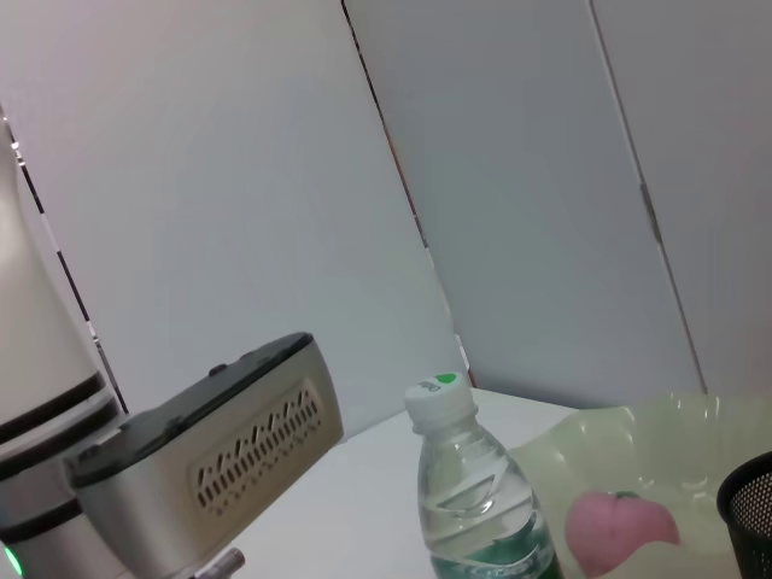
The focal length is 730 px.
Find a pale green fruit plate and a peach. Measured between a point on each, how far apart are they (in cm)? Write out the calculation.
Pale green fruit plate: pixel (676, 440), depth ≈ 54.0 cm
Peach: pixel (618, 522), depth ≈ 43.4 cm
Gap in the image plane ≈ 7.9 cm
Depth gap = 54.0 − 43.4 = 10.6 cm
Straight-line distance = √(gap in the image plane² + depth gap²) = √(7.9² + 10.6²) = 13.2 cm
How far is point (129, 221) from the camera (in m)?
0.80
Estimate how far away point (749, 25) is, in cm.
44.4
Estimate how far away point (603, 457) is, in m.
0.55
